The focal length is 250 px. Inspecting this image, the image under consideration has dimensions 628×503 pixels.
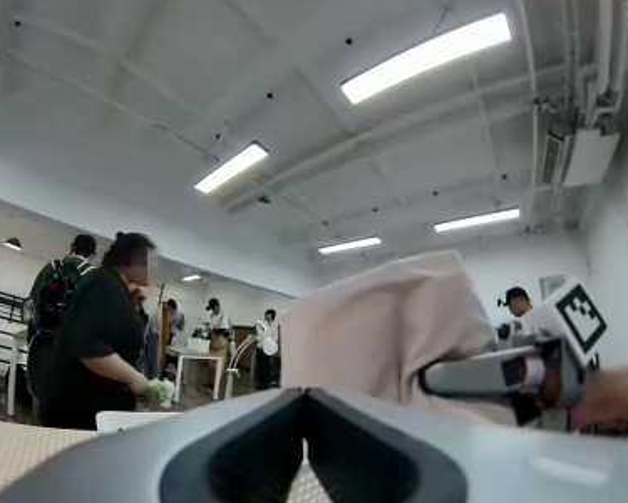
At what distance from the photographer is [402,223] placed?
4.505 meters

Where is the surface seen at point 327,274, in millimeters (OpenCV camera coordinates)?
(316, 527, 5867)

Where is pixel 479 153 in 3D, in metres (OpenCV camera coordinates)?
(2.142, -1.269, 2.875)

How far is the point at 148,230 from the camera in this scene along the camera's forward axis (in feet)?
10.918

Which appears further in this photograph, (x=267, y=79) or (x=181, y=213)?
(x=181, y=213)

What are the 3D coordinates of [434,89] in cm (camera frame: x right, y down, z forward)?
(126.8, -168.3, 228.1)

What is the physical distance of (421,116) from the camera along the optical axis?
249.5cm

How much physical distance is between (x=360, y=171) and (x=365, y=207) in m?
0.839

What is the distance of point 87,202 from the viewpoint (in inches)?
105.67

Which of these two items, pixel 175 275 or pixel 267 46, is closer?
pixel 267 46

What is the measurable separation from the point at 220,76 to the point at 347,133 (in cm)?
161.0

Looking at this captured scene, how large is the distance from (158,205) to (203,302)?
8.665ft

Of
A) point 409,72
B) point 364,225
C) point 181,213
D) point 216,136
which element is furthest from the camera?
point 364,225

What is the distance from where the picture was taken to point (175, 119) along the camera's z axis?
9.278 feet

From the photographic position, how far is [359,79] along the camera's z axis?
61.16 inches

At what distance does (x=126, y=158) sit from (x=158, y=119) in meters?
0.908

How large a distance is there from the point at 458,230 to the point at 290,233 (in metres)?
3.284

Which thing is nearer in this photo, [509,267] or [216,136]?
[216,136]

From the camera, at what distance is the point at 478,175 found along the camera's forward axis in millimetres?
3192

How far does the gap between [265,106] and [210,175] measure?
102.4 centimetres

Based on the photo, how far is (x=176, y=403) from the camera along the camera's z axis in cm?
271.4

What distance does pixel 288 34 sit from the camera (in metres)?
1.905

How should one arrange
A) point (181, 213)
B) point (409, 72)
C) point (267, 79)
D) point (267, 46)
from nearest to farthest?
point (409, 72) → point (267, 46) → point (267, 79) → point (181, 213)
